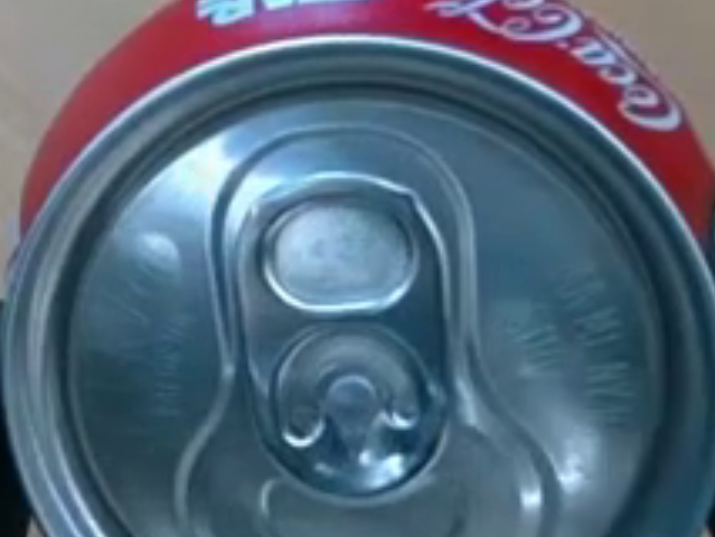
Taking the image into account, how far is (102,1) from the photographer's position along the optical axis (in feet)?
0.650

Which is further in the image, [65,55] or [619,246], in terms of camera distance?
[65,55]

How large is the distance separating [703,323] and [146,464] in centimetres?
4.4

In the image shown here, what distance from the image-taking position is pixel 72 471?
0.086 meters

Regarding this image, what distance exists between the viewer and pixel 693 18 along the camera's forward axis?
0.655 ft

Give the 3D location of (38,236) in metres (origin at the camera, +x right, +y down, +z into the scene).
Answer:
(-0.025, -0.002, 0.082)

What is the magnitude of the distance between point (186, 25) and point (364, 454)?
0.037 metres

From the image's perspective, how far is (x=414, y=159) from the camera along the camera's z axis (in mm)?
81

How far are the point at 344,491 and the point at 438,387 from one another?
1.1 centimetres

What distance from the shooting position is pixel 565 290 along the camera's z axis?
0.273 feet

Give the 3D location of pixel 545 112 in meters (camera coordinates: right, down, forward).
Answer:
(0.013, -0.011, 0.079)

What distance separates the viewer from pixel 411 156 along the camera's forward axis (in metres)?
0.081

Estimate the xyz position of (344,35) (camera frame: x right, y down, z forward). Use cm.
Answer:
(-0.1, -1.7, 7.8)

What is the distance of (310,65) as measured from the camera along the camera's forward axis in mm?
78

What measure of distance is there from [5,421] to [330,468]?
2.7 cm

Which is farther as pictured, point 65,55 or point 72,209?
point 65,55

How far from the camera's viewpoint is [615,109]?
8.2 cm

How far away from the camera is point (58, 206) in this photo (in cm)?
8.2

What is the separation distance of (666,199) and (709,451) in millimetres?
20

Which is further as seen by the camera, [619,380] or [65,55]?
[65,55]
